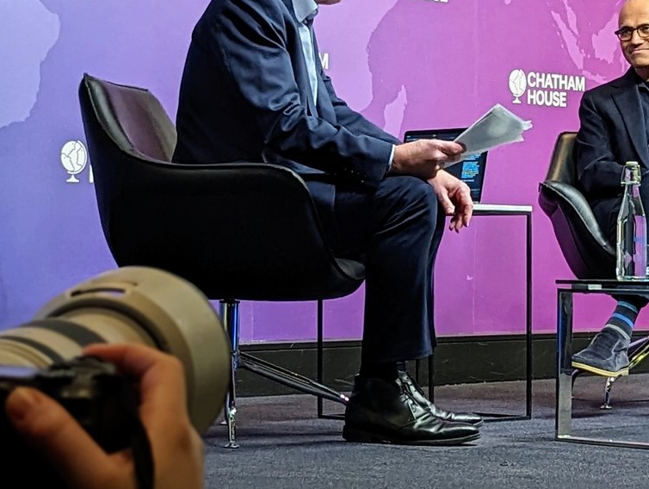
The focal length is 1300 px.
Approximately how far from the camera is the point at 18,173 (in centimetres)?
375

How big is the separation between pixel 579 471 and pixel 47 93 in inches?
77.4

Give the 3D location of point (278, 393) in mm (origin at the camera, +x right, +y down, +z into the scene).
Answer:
(-150, 485, 4263)

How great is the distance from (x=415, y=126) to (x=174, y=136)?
1.45m

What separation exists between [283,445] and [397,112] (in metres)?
1.85

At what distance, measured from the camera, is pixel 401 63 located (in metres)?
4.61

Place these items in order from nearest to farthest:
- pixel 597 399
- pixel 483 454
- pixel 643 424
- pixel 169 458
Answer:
pixel 169 458, pixel 483 454, pixel 643 424, pixel 597 399

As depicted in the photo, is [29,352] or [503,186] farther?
[503,186]

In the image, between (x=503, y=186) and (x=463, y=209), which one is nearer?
(x=463, y=209)

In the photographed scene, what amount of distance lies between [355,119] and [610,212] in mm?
961

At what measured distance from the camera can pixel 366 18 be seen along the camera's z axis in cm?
452

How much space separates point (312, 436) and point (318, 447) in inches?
8.1

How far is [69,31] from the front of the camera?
151 inches

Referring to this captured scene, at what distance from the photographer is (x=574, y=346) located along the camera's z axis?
16.8 ft

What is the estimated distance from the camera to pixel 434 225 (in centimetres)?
298

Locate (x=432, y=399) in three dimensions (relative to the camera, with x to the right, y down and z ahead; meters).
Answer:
(0.32, 0.47, 3.91)

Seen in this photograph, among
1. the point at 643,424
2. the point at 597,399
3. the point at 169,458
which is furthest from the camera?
the point at 597,399

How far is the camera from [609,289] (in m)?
3.04

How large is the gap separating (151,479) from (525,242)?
4.49 metres

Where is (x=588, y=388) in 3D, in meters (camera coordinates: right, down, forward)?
(0.96, 0.52, 4.72)

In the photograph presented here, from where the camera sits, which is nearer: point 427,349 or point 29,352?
point 29,352

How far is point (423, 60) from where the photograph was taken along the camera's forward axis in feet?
15.4

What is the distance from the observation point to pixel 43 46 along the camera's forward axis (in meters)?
3.78
